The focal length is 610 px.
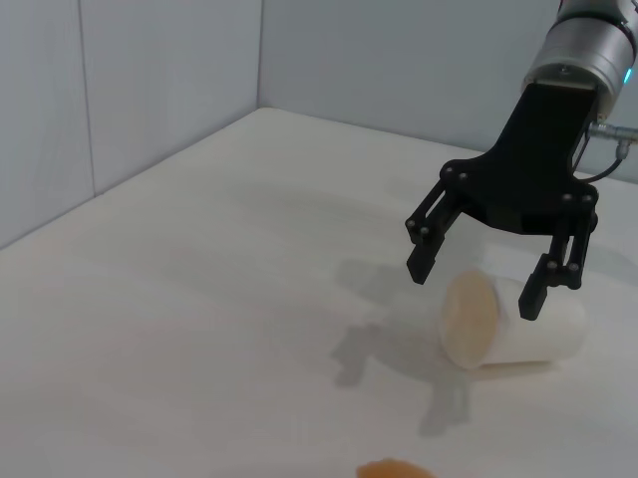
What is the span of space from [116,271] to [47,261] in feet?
0.18

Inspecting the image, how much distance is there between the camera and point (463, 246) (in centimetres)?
61.4

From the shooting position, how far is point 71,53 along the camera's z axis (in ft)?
1.73

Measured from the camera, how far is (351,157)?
0.80 meters

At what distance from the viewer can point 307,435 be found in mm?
372

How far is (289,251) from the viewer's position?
565 millimetres

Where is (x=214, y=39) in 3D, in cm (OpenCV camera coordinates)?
(-12.1, -25.2, 75.8)

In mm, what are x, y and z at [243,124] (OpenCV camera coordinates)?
(-97, -165, 859)

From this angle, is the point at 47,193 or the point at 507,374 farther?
the point at 47,193

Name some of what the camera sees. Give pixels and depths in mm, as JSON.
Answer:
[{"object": "cup", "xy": [527, 333], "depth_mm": 421}]

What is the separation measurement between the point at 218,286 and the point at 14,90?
0.724ft

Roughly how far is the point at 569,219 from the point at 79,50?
16.79 inches

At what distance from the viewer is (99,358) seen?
1.347 feet

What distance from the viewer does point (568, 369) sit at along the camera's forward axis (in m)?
0.46

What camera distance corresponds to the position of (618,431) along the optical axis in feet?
1.34

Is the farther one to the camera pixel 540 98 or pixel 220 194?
pixel 220 194

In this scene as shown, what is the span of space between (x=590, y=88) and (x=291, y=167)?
1.328 ft

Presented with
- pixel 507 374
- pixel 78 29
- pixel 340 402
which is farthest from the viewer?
pixel 78 29
